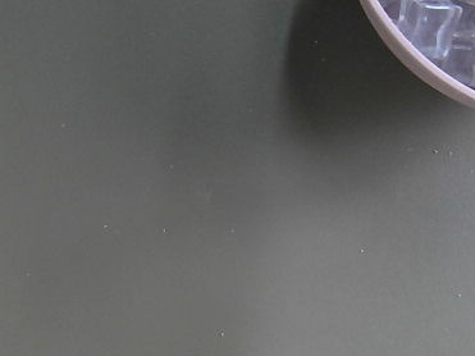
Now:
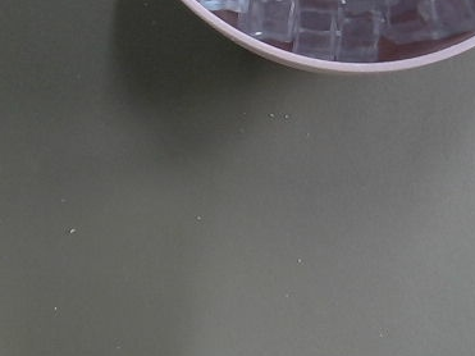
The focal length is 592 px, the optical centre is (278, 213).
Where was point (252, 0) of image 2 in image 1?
[451, 47]
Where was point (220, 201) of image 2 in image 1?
[383, 235]
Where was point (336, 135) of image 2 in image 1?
out of view
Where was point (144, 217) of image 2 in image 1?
[309, 248]
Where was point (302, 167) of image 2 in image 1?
[465, 203]
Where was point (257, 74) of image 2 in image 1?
[423, 111]
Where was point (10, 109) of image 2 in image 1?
[185, 141]
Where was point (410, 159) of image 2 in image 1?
out of view
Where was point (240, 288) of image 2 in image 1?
[400, 321]
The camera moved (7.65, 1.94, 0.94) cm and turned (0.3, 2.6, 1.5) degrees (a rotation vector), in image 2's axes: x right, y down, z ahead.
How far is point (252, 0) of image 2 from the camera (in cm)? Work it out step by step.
Match in image 1: (451, 47)
Lens distortion: small
Without the rotation = (451, 47) rotated by (-0.3, -2.6, -1.5) degrees = (418, 48)
Disparity in x = 418 - 252 = 166 px
Pixels from centre = 418 - 278 = 140 px
Depth = (focal length * move right - pixels from centre * move ahead) / disparity = (592 * 7.65 - 140 * 0.94) / 166 = (4528.8 - 131.6) / 166 = 4397.2 / 166 = 26.5 cm
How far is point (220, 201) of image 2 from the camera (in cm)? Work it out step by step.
Match in image 1: (383, 235)
Lens distortion: small
Without the rotation = (383, 235) rotated by (-0.3, -2.6, -1.5) degrees = (356, 236)
Disparity in x = 356 - 220 = 136 px
Pixels from centre = 356 - 278 = 78 px
Depth = (focal length * move right - pixels from centre * move ahead) / disparity = (592 * 7.65 - 78 * 0.94) / 136 = (4528.8 - 73.32) / 136 = 4455.48 / 136 = 32.8 cm
